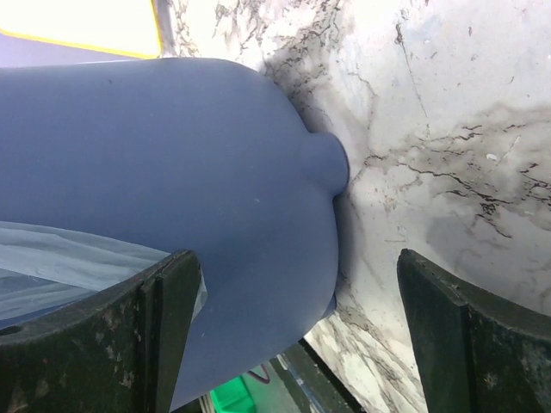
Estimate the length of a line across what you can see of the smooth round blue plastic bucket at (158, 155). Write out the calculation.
Physical size ≈ 19.6 cm
Edge pixels: (10, 69), (316, 322)
Size in the image = √((316 - 10)² + (322 - 69)²) = 397 px
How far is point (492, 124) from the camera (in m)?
0.116
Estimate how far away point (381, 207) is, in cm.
18.5
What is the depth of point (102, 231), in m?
0.142
